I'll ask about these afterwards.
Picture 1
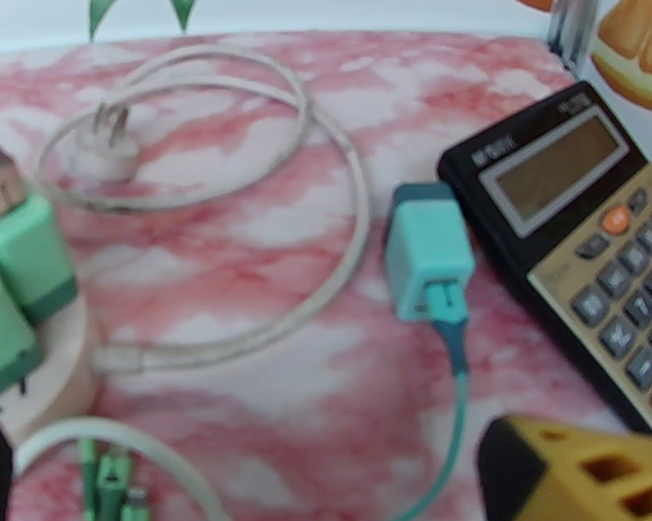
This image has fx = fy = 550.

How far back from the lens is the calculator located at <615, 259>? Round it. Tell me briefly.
About 9 inches.

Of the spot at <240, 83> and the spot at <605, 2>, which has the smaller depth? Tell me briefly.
Looks like the spot at <240, 83>.

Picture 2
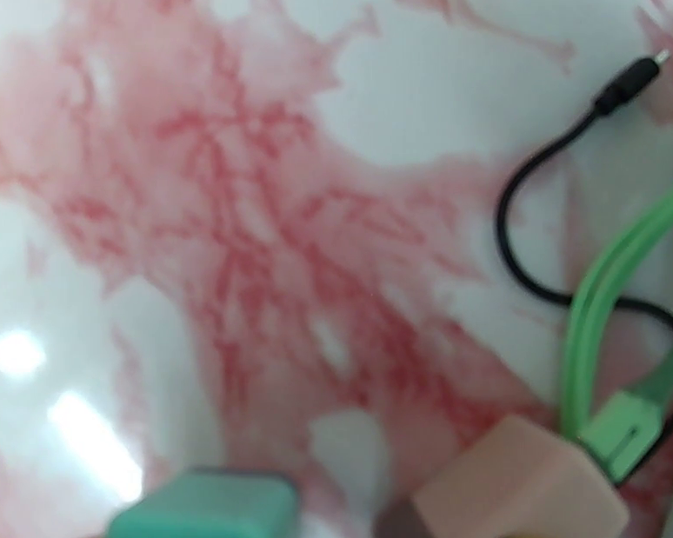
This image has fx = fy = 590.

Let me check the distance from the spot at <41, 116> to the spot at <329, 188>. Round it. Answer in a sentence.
I'd say 3 inches.

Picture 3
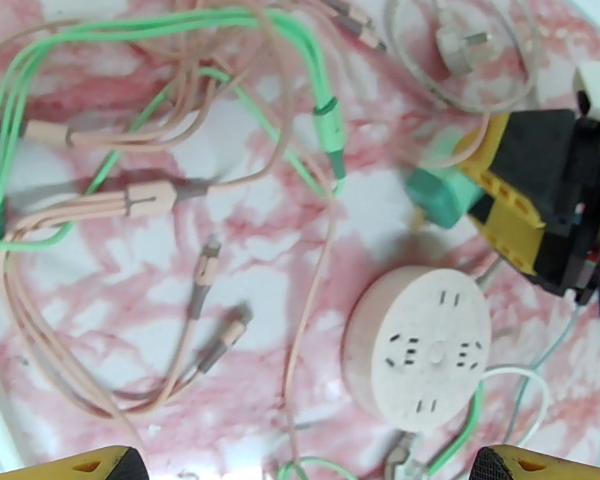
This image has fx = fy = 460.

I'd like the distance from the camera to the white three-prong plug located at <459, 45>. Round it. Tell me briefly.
12 inches, roughly.

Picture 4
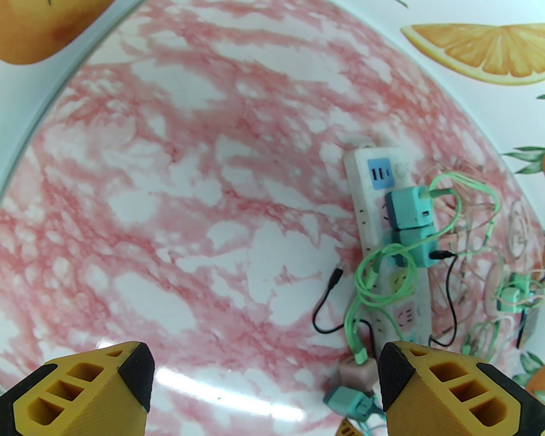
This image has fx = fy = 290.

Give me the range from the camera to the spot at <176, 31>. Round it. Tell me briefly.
Estimated at 11 inches.

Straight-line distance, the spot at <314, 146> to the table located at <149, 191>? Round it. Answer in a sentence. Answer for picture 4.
The distance is about 7 inches.

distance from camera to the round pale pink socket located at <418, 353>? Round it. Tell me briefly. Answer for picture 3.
Approximately 10 inches.

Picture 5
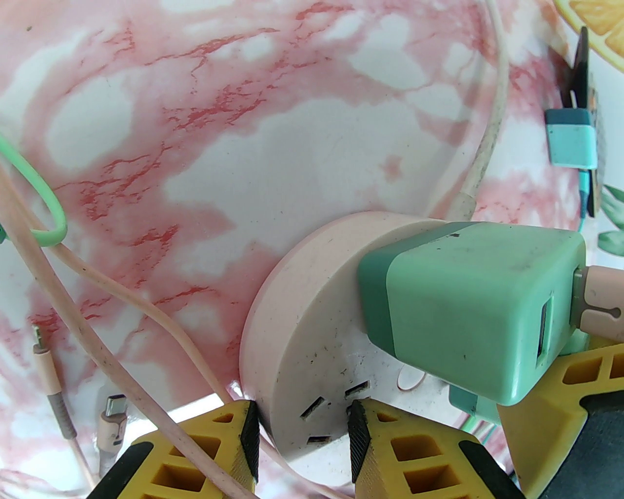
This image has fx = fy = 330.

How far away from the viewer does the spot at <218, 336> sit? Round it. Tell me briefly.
Maybe 4 inches.

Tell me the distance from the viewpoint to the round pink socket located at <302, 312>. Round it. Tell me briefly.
Roughly 3 inches from the viewpoint.

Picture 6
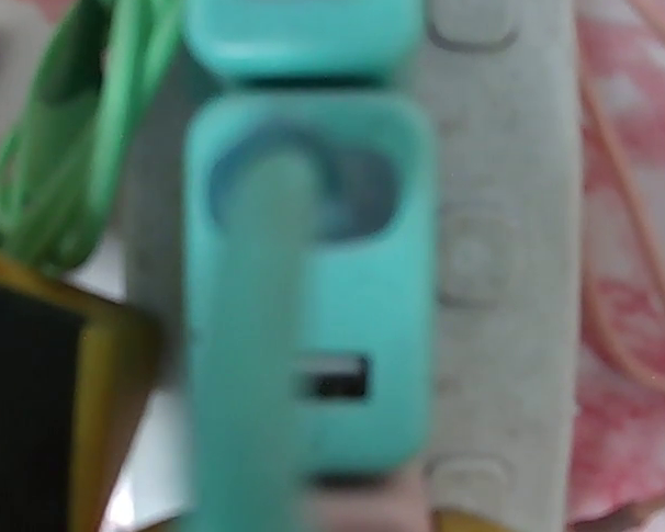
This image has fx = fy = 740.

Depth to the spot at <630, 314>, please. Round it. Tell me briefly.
Roughly 6 inches from the viewpoint.

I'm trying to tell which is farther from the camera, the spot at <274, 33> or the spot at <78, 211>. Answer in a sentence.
The spot at <78, 211> is further.

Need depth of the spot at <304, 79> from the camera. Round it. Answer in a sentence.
It's roughly 3 inches from the lens.

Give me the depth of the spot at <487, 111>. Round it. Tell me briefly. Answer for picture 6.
Looks like 4 inches.

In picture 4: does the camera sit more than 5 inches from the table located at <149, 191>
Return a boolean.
true

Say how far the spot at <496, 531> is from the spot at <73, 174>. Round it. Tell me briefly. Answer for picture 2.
Close to 5 inches.

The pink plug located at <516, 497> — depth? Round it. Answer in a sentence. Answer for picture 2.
The depth is 4 inches.

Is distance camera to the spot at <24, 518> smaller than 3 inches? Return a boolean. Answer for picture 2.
false

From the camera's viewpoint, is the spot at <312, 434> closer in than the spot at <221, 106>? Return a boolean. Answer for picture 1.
true

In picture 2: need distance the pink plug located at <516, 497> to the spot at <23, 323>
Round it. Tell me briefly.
About 5 inches.

